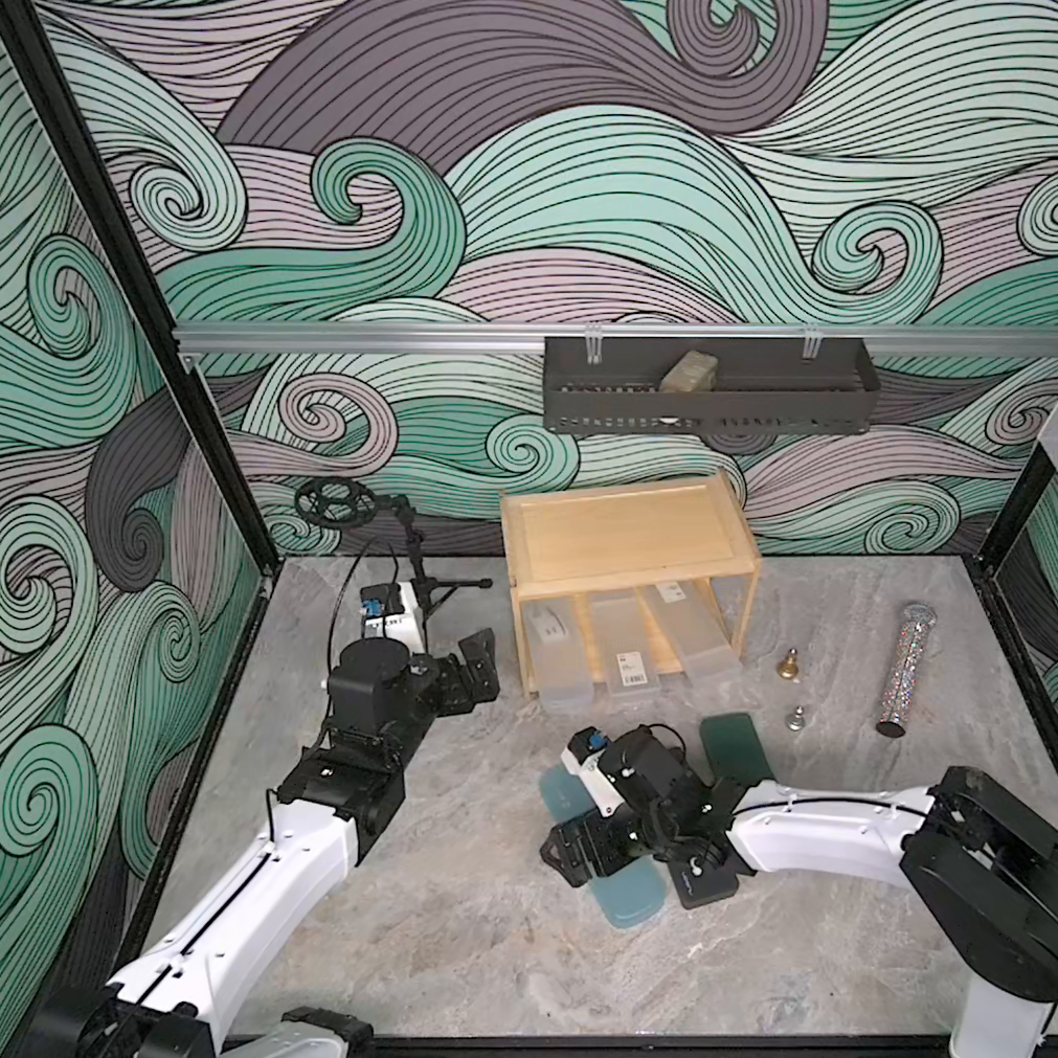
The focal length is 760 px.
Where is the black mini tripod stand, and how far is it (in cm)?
(330, 501), 95.0 cm
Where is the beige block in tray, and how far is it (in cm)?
(693, 372), 92.8 cm
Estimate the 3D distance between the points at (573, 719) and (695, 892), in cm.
28.4
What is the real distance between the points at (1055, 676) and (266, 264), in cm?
121.0
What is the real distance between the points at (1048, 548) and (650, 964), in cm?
83.0
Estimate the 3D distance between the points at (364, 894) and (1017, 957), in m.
0.680
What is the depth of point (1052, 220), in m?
0.873
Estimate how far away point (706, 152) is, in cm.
82.5
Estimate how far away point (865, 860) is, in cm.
54.6
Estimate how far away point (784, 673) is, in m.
1.092
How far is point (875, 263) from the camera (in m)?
0.916
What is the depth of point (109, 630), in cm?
88.2
